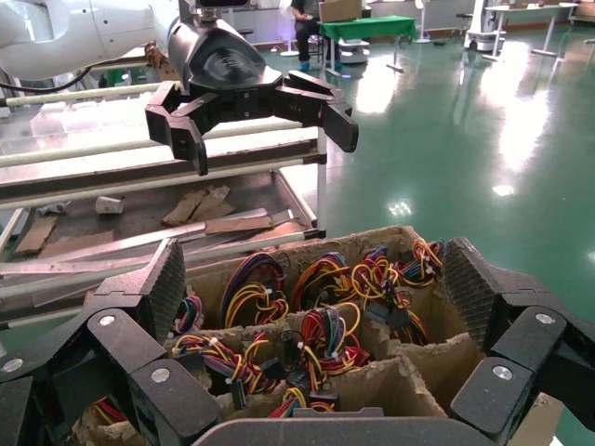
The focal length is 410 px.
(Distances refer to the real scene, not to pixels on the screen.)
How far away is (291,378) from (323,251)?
19.4cm

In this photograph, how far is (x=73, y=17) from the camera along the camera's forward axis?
1.624ft

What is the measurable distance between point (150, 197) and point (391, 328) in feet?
4.943

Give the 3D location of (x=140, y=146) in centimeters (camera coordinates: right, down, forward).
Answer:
(-42.1, -20.6, 107.7)

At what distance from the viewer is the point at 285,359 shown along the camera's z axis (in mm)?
366

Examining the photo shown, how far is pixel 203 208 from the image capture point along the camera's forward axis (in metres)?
1.627

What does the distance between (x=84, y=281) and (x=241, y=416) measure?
3.543 ft

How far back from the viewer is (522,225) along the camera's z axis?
7.095ft

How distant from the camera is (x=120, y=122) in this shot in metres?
1.319

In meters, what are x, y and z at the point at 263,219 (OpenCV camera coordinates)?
(-0.130, -0.012, 1.546)

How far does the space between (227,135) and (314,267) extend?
756 mm

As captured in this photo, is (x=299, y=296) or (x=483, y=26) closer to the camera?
(x=299, y=296)

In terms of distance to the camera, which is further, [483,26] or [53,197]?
[483,26]

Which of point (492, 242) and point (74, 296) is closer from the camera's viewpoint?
point (74, 296)

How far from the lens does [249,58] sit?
0.360 metres

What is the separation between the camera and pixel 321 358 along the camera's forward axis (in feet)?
1.170

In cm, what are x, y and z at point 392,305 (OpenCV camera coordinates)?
(9.8, 8.5, 42.2)

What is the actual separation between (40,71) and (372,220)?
1.883 meters

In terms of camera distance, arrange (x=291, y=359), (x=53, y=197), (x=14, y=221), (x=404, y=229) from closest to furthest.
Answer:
(x=291, y=359) → (x=404, y=229) → (x=53, y=197) → (x=14, y=221)

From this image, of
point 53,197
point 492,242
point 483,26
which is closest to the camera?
point 53,197

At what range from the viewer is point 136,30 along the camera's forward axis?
510mm

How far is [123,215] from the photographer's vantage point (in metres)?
1.594

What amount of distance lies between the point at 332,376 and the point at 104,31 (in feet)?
1.611
